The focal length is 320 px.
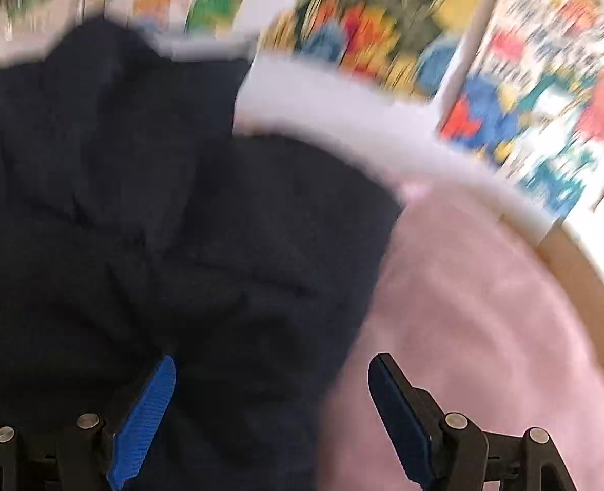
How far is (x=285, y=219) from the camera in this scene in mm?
173

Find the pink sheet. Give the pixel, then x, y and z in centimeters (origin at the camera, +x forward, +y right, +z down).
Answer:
(483, 354), at (15.6, 10.9, 6.1)

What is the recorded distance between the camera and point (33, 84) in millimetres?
176

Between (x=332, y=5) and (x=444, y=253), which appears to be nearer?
(x=444, y=253)

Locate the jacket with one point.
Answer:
[98, 236]

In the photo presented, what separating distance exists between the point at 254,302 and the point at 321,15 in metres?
0.334

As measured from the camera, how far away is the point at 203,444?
0.327 feet

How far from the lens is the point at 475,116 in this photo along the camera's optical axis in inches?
12.68

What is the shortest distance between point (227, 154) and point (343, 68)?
0.739 feet

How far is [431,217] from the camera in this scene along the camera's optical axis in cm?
26.7

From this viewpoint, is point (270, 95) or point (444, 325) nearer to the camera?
point (444, 325)

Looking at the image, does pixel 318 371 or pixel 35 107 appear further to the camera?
pixel 35 107

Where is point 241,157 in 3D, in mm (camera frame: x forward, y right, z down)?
(191, -37, -56)

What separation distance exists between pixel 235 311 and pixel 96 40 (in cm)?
29.8

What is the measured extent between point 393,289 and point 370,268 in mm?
27

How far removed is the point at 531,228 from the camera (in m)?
0.374

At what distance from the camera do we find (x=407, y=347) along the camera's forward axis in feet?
0.534

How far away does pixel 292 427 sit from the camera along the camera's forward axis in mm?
116

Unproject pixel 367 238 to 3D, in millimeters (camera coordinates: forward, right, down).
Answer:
(192, 41, -5)
